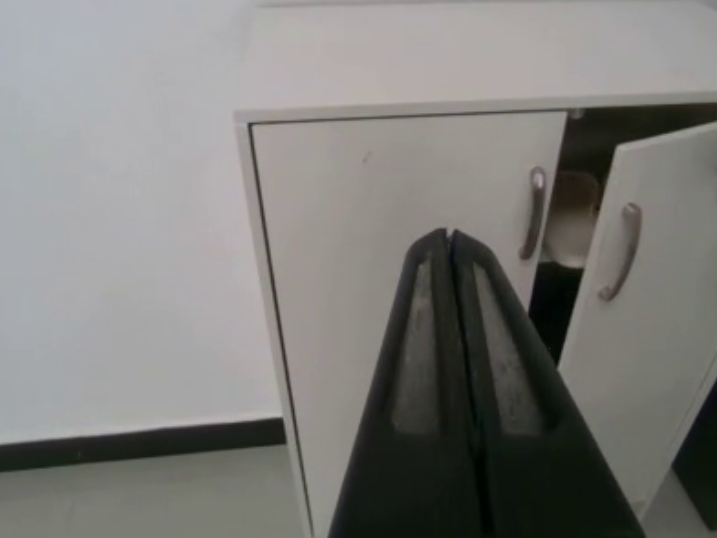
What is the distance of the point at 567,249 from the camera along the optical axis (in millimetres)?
597

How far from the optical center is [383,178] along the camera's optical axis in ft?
1.477

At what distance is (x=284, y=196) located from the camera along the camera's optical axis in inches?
17.55

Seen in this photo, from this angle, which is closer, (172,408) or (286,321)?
(286,321)

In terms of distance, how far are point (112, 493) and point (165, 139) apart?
63.1 centimetres

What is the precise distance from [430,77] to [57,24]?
0.416m

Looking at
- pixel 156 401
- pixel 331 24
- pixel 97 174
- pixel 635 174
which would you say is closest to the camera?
pixel 635 174

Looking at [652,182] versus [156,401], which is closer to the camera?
[652,182]

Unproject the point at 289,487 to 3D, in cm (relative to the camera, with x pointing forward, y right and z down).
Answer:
(101.1, -11.4, 36.9)

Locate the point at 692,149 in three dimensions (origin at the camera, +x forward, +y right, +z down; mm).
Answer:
(446, 260, -93)

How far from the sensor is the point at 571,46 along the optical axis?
0.519 meters

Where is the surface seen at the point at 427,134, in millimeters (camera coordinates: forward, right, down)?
(434, 51, -98)

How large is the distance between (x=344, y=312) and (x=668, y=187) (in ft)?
0.946

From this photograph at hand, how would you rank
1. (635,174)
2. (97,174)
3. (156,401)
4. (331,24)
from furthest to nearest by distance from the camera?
(156,401)
(97,174)
(331,24)
(635,174)

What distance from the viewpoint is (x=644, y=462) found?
2.486 ft

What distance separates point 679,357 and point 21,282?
825mm

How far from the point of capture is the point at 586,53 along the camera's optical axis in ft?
1.644

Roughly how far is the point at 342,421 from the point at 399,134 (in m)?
0.327

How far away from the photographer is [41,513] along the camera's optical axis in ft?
3.268

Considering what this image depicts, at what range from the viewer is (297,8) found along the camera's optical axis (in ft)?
2.056

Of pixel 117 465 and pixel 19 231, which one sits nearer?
pixel 19 231

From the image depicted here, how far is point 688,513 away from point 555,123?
83.8 centimetres

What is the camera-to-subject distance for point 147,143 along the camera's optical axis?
0.717 metres
